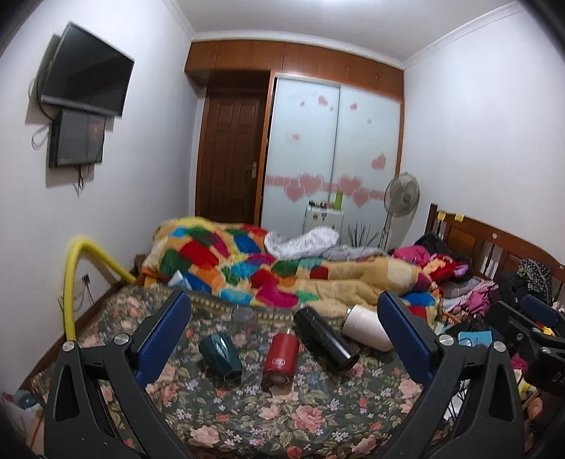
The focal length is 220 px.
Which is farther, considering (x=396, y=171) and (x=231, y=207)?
(x=231, y=207)

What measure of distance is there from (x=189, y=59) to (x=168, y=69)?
479 mm

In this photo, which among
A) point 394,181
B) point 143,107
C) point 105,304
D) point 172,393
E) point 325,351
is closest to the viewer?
point 172,393

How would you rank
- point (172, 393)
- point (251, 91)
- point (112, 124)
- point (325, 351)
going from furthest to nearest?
point (251, 91) → point (112, 124) → point (325, 351) → point (172, 393)

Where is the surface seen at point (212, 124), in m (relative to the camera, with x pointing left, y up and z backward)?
(0.917, 1.362, -2.559)

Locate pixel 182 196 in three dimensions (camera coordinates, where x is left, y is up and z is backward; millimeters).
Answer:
(1244, 409, -2537)

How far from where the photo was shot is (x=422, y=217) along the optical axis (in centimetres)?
173.8

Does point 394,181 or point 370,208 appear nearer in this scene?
point 394,181

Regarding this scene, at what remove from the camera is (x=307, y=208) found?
2021mm

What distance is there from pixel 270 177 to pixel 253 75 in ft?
3.984

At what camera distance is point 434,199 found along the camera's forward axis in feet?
5.130

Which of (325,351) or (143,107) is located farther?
(143,107)

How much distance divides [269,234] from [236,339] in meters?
0.855

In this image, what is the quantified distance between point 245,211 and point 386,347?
259.7cm

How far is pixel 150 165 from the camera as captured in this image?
65.58 inches

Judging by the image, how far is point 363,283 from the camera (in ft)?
2.746

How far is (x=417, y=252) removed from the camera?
1358mm

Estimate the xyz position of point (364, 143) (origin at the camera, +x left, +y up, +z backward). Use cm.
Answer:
(-87.0, 90.8, -211.7)

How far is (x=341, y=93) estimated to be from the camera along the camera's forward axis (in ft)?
6.459

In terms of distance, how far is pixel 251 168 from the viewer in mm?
2723

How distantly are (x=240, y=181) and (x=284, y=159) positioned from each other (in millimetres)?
823

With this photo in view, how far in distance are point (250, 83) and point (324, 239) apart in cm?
221.5

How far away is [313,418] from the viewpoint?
276 millimetres
